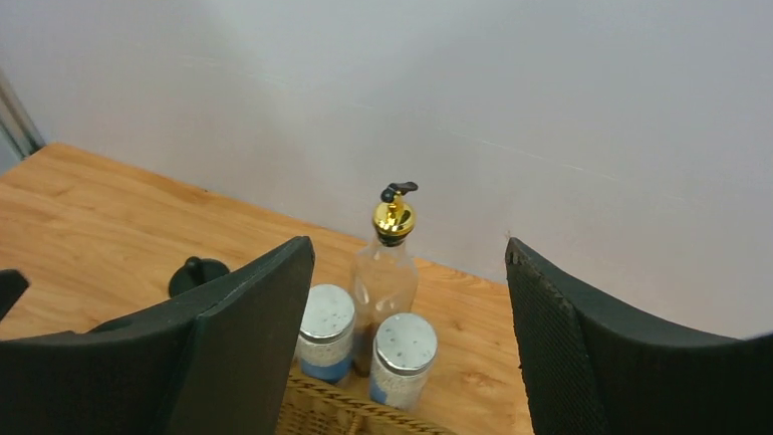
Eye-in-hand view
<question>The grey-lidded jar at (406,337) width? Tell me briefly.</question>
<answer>2.1 in or so.</answer>
